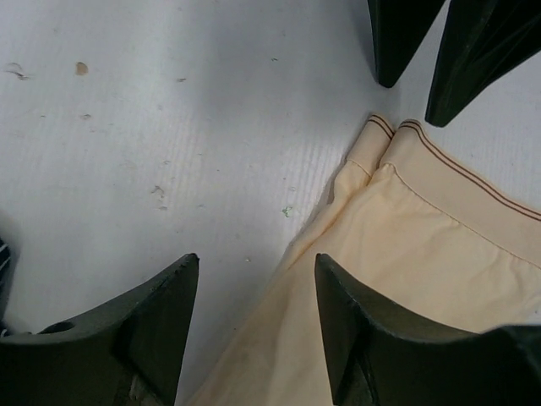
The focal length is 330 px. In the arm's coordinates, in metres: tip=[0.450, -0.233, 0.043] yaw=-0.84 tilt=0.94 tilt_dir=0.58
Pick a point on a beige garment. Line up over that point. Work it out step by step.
Beige garment: at (414, 223)
Going straight down, the gripper lands at: (249, 256)
Error right in the image ~ 0.098 m
Error up in the image ~ 0.018 m
Image right, in the arm's axes = (cos(yaw), sin(yaw)) = (cos(-0.84), sin(-0.84)) = (0.667, -0.745)
Image up, in the arm's axes = (-sin(yaw), cos(yaw)) = (0.745, 0.667)
Move = error right * image right + error up * image up = 0.098 * (0.667, -0.745) + 0.018 * (0.745, 0.667) = (0.079, -0.061) m
Goal = tip + move = (0.450, -0.233) + (0.079, -0.061) = (0.529, -0.294) m
Distance to move = sqrt(0.079**2 + (-0.061)**2) = 0.100 m
Lined up before moving (within 0.02 m)? 0.100 >= 0.02, so no
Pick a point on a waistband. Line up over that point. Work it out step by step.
Waistband: at (434, 175)
Going straight down, the gripper lands at: (249, 256)
Error right in the image ~ 0.110 m
Error up in the image ~ 0.046 m
Image right, in the arm's axes = (cos(yaw), sin(yaw)) = (cos(-0.84), sin(-0.84)) = (0.667, -0.745)
Image up, in the arm's axes = (-sin(yaw), cos(yaw)) = (0.745, 0.667)
Move = error right * image right + error up * image up = 0.110 * (0.667, -0.745) + 0.046 * (0.745, 0.667) = (0.108, -0.051) m
Goal = tip + move = (0.450, -0.233) + (0.108, -0.051) = (0.558, -0.284) m
Distance to move = sqrt(0.108**2 + (-0.051)**2) = 0.119 m
Lined up before moving (within 0.02 m)? 0.119 >= 0.02, so no
